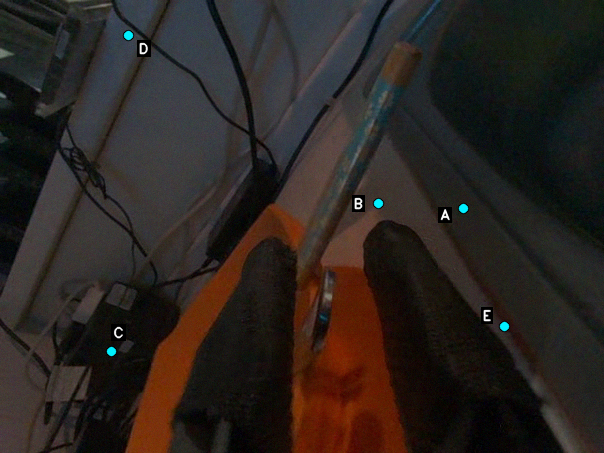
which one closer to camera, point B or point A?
point A
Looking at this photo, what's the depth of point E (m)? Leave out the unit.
0.140
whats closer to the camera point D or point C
point D
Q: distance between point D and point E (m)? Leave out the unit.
0.413
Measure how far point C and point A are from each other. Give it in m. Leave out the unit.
0.489
